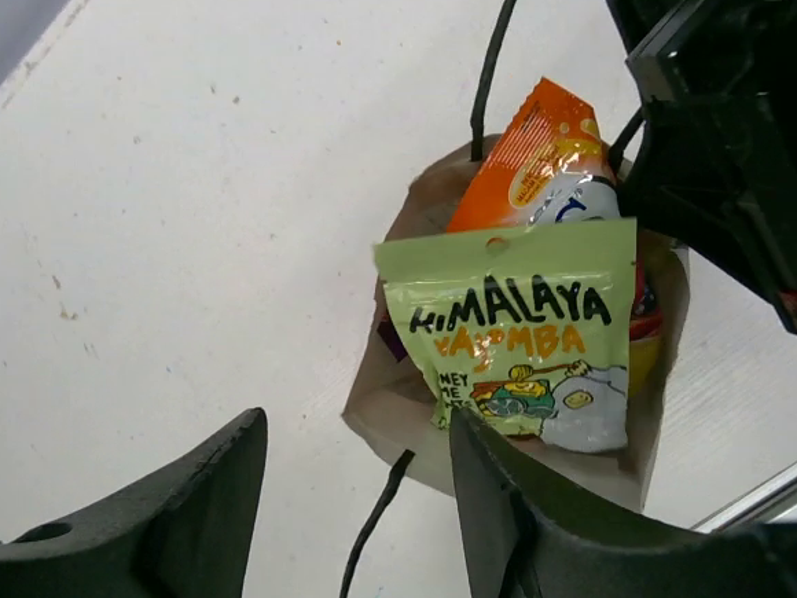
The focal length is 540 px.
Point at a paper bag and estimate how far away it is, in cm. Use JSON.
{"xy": [390, 402], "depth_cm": 24.1}
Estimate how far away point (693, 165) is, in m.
0.14
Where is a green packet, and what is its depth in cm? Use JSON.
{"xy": [510, 316], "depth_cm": 19.5}
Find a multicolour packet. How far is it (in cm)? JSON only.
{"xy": [547, 175], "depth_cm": 19.1}
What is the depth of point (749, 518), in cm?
36.6
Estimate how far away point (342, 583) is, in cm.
44.9
